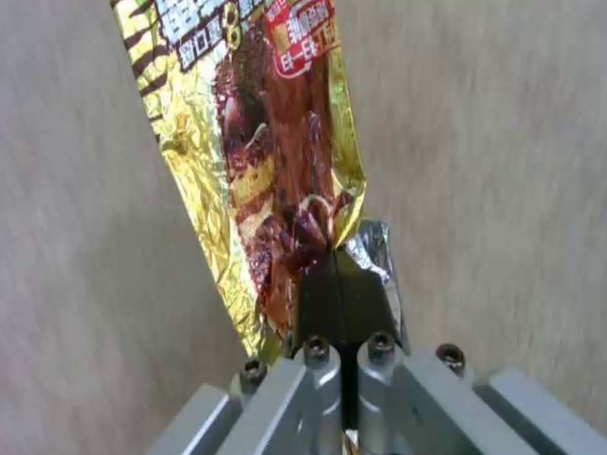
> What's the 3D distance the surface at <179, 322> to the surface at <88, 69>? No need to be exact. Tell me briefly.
That's roughly 130 millimeters.
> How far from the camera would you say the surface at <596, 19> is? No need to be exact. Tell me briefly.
It's about 293 millimeters away.
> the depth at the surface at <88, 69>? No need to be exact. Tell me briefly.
Its depth is about 200 millimeters.
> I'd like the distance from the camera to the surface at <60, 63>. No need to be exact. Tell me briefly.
I'd estimate 198 millimeters.
